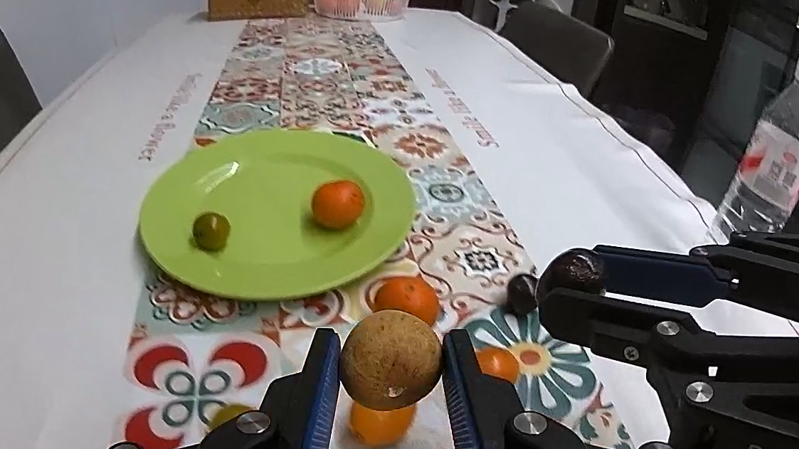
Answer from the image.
> If the round tan fruit located at (x=390, y=357) and the small green fruit located at (x=211, y=231) swapped places, would the round tan fruit located at (x=390, y=357) look smaller to the camera afterward?
yes
> In a depth map coloured red for near and blue for far, would the small green fruit located at (x=211, y=231) be bluer than the round tan fruit located at (x=390, y=357)?
yes
> Would the part of the green plate located at (x=254, y=260) be in the half of this photo touching the neighbouring image if the neighbour went on the left?
yes
> Rotate the picture 90 degrees clockwise. Does the small green fruit located at (x=211, y=231) end up above or below the round tan fruit located at (x=390, y=357)?
above
> Slicing the image top to bottom at a point between the small green fruit located at (x=211, y=231) and the round tan fruit located at (x=390, y=357), would the small green fruit located at (x=211, y=231) be in the left or right half?
left
